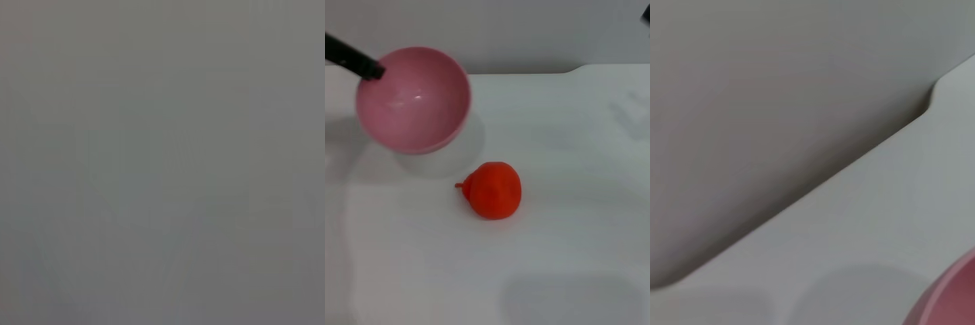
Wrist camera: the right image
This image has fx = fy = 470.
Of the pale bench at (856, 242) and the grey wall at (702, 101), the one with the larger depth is the pale bench.
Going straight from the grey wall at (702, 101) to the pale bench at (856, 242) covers 6.9 inches.
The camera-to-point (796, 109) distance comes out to 14.8 inches.
